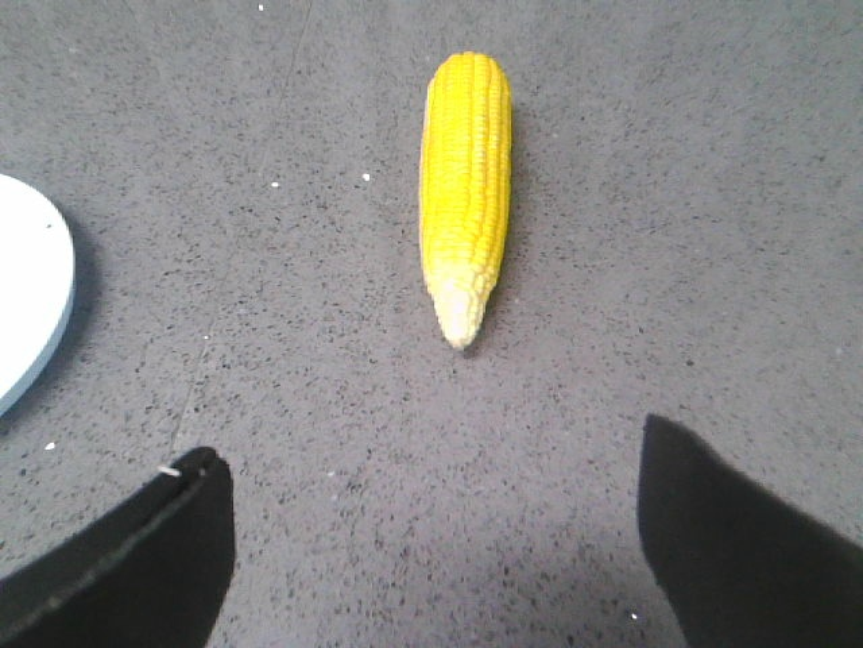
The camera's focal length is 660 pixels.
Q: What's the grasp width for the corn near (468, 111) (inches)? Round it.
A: Around 2 in
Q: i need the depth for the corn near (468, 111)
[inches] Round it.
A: Around 14 in
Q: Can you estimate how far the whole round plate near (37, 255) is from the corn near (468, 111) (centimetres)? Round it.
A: Around 24 cm
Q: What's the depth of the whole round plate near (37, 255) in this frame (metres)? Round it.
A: Around 0.35 m
